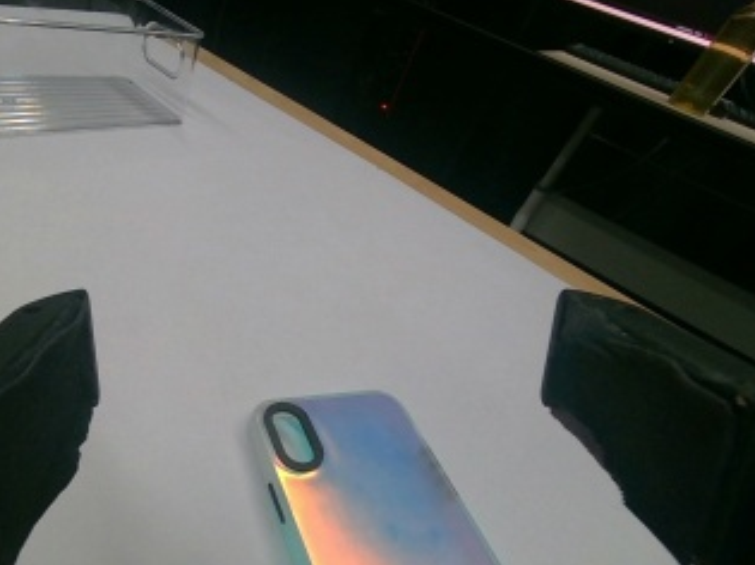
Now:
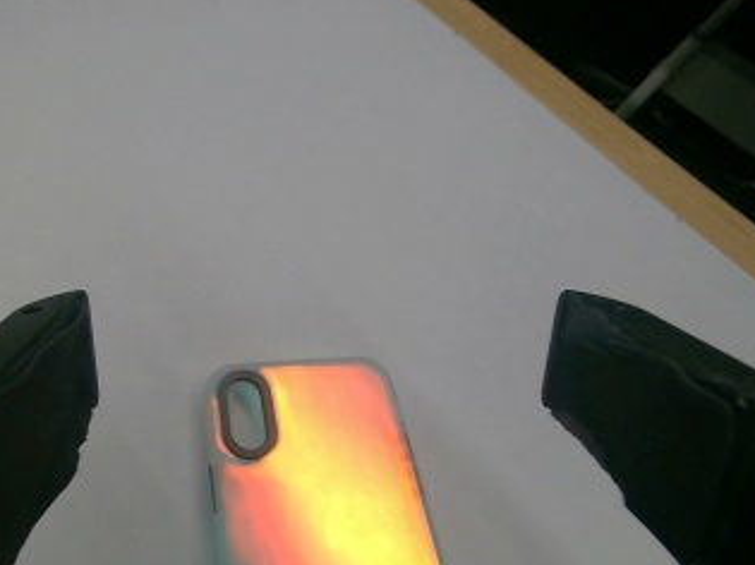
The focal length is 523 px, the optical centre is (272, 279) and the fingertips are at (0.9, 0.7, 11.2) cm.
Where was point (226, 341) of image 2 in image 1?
[257, 383]
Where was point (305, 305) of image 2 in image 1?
[318, 353]
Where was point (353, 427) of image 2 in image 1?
[383, 443]
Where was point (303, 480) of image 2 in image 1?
[352, 487]
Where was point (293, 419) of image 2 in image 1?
[332, 439]
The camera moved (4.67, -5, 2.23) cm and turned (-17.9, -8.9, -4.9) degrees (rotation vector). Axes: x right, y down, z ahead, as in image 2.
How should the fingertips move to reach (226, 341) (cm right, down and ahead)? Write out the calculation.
Match in image 1: (257, 383)
Lens distortion: small
With the camera's turn undone = (257, 383) rotated by (17.9, 8.9, 4.9) degrees = (337, 220)
Parallax in y = 220 − 341 = -121 px
Pixels from centre = 220 − 279 = -59 px
Depth = (focal length × move down − pixels from centre × move ahead) / parallax = (523 × (-5) − (-59) × 2.23) / (-121) = (-2615 − (-131.57)) / (-121) = -2483.43 / (-121) = 20.5 cm
Right of the camera = (x − centre x) × depth / focal length = (226 − 272) × 20.5 / 523 = -1.8 cm
Down from the camera = (y − centre y) × depth / focal length = (341 − 279) × 20.5 / 523 = 2.4 cm
Offset = (right, down, depth) − fingertips = (-1.8, 2.4, 20.5) − (0.9, 0.7, 11.2) = (-2.7, 1.7, 9.3) cm
Between the fingers? no
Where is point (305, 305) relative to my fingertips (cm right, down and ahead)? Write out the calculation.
Match in image 1: (318, 353)
Lens distortion: small
With the camera's turn undone = (318, 353) rotated by (17.9, 8.9, 4.9) degrees = (403, 195)
Parallax in y = 195 − 305 = -110 px
Pixels from centre = 195 − 279 = -84 px
Depth = (focal length × move down − pixels from centre × move ahead) / parallax = (523 × (-5) − (-84) × 2.23) / (-110) = (-2615 − (-187.32)) / (-110) = -2427.68 / (-110) = 22.1 cm
Right of the camera = (x − centre x) × depth / focal length = (305 − 272) × 22.1 / 523 = 1.4 cm
Down from the camera = (y − centre y) × depth / focal length = (305 − 279) × 22.1 / 523 = 1.1 cm
Offset = (right, down, depth) − fingertips = (1.4, 1.1, 22.1) − (0.9, 0.7, 11.2) = (0.5, 0.4, 10.9) cm
Between the fingers? no
